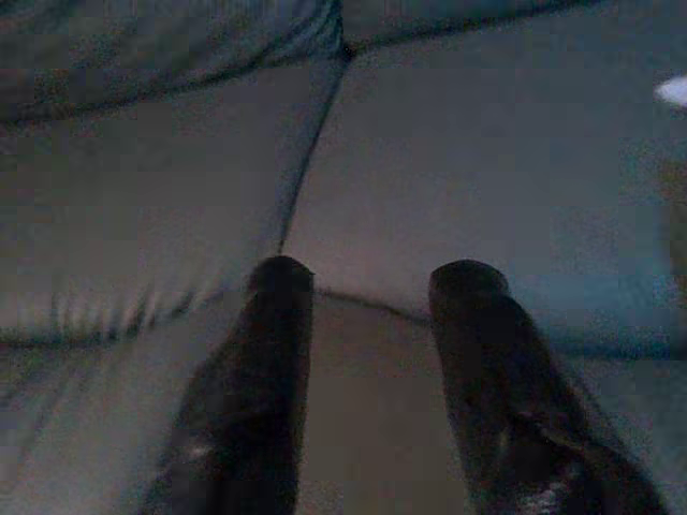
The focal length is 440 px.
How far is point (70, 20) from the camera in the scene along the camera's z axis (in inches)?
16.47

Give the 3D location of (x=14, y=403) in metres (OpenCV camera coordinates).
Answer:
(-0.180, 0.080, 0.236)

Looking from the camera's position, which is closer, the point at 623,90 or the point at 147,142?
the point at 623,90

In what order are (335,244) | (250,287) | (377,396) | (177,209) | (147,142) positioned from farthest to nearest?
1. (147,142)
2. (177,209)
3. (335,244)
4. (377,396)
5. (250,287)

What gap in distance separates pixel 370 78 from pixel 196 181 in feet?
0.53

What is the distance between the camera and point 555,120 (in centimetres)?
25.6

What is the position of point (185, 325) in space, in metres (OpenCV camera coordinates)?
(-0.089, 0.038, 0.241)

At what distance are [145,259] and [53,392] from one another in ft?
0.30

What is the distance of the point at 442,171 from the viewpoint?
260 millimetres

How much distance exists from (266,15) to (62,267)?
28.5cm

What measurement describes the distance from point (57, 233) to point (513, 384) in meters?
0.37

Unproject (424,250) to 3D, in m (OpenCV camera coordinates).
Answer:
(0.041, -0.003, 0.229)

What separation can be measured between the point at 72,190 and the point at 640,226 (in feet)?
1.33

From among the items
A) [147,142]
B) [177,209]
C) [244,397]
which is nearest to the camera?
[244,397]

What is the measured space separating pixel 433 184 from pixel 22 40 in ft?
1.47

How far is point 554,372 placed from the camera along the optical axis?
0.202 ft

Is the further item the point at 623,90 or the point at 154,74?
the point at 154,74

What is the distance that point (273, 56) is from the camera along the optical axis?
424 millimetres

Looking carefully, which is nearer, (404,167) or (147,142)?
(404,167)

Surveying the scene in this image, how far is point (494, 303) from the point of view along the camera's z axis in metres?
0.08

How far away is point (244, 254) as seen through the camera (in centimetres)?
26.8

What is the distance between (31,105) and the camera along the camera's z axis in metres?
0.48

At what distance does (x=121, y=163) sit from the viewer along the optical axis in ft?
1.22
